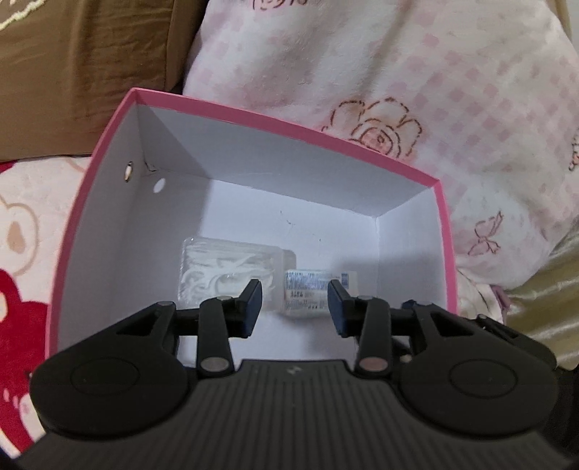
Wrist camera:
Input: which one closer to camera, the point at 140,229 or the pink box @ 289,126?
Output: The pink box @ 289,126
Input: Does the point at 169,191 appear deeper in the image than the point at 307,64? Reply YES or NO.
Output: YES
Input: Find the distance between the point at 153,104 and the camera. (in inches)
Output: Approx. 6.5in
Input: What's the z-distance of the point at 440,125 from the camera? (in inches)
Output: Approx. 8.9in
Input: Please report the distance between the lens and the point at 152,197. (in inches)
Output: Approx. 9.4in
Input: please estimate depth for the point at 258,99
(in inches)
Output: Approx. 8.4in
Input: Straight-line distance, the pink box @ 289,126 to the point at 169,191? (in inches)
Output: Approx. 5.5in
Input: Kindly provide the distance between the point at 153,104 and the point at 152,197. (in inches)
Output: Approx. 4.0in
